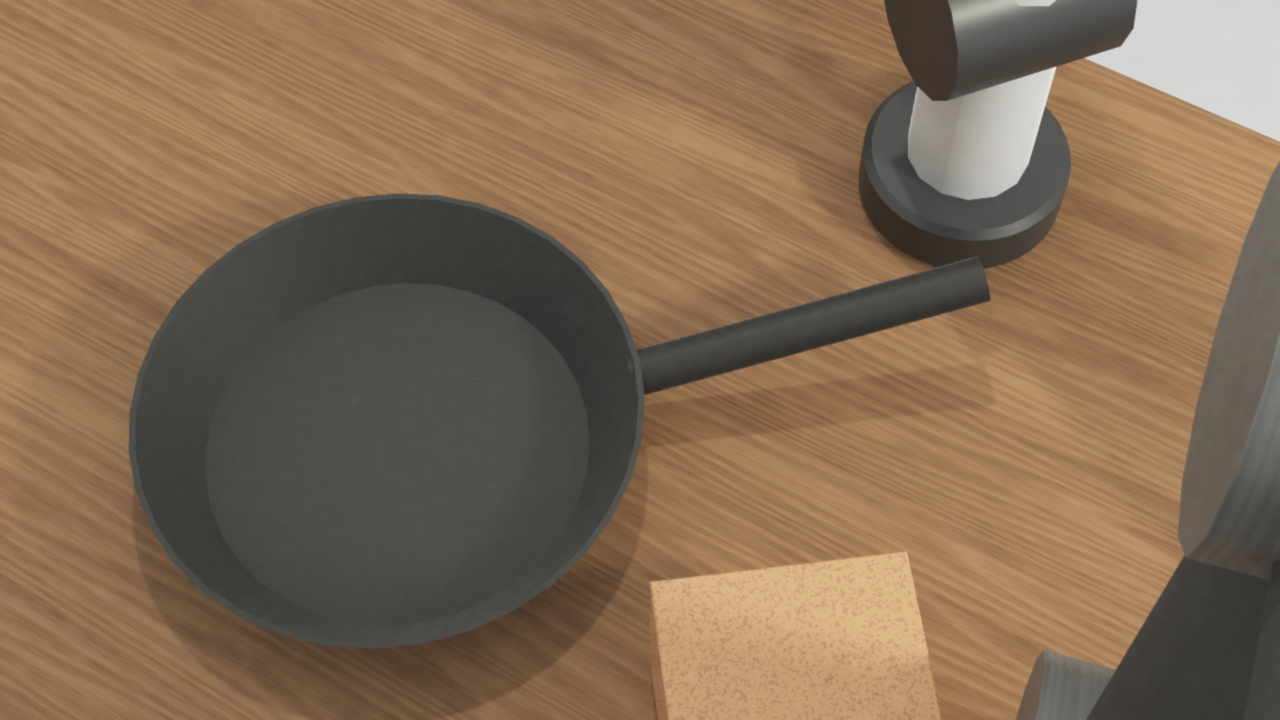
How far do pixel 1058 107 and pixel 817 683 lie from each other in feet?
1.324

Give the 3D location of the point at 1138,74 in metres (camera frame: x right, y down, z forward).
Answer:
(0.469, -0.268, 1.796)

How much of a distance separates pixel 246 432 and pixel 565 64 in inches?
10.78

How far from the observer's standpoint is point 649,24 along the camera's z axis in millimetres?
1059

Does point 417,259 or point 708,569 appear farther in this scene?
point 417,259

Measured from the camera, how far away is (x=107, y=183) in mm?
1008

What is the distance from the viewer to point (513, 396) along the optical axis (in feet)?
3.078

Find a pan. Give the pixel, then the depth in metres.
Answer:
[421, 412], 0.934 metres

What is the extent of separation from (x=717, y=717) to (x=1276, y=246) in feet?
1.275

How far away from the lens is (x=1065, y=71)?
1.040 meters

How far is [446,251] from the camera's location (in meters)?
0.960

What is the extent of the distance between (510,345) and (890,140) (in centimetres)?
22.0

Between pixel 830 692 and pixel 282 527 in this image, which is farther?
pixel 282 527

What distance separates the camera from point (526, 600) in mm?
841

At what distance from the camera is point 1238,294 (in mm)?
467

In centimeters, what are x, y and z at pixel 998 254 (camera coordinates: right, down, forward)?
(18.1, -5.3, 96.3)

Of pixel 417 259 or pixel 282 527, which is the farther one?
pixel 417 259

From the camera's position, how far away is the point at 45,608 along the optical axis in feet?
2.917
